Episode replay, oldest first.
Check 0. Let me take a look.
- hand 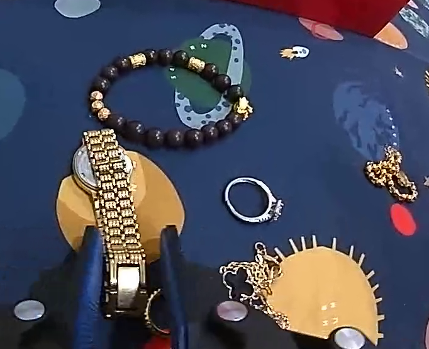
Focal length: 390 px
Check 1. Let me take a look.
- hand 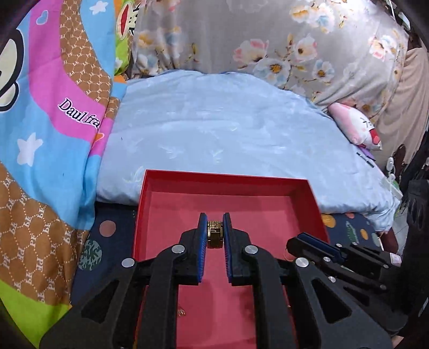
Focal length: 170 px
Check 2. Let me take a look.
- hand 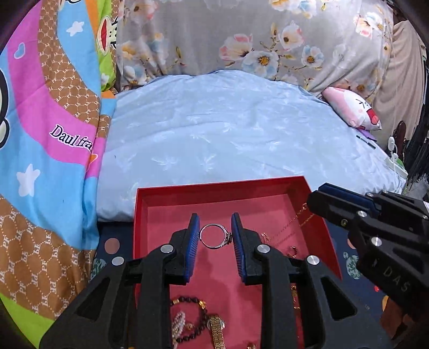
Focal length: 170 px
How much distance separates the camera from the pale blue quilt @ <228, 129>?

The distance from the camera to the pale blue quilt @ <228, 129> comes out to 0.412 m.

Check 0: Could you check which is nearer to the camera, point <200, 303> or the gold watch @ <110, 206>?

Weighing point <200, 303> against the gold watch @ <110, 206> for camera distance, the nearer is point <200, 303>.

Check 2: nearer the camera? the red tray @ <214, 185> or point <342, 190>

Between the red tray @ <214, 185> and point <342, 190>, the one closer to the camera is point <342, 190>.

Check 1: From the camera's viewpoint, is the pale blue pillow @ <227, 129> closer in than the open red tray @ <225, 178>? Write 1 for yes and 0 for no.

0

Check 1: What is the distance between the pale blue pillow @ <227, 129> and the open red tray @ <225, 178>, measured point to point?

As the crow flies, the pale blue pillow @ <227, 129> to the open red tray @ <225, 178> is 0.227 m.

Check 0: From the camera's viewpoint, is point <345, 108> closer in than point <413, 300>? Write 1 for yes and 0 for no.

0

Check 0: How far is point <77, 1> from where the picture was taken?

The estimated depth of point <77, 1> from the camera is 0.182 m.

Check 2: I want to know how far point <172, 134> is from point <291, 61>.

Taking depth into account, point <172, 134> and point <291, 61> are 0.874 m apart.

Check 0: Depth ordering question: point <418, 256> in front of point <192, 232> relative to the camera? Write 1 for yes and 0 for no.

0

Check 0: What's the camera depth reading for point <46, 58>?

The range from the camera to point <46, 58> is 0.155 m.

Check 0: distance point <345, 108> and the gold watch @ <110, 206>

As the crow flies, point <345, 108> to the gold watch @ <110, 206> is 0.149 m.

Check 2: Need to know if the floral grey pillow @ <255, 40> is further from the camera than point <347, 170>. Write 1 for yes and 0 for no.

1

